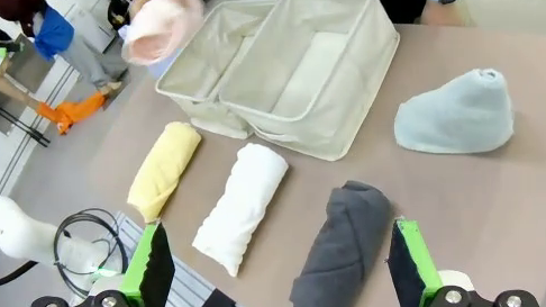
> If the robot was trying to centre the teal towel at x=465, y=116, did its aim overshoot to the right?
No.
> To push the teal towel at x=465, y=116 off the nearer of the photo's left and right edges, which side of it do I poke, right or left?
Left.
